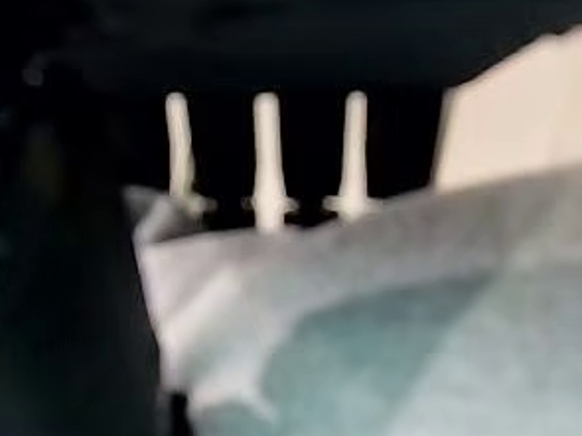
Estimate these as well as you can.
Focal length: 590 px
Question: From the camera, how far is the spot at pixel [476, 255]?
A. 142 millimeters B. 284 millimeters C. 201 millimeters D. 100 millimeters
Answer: D.

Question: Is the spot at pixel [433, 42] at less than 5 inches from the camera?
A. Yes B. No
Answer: A.

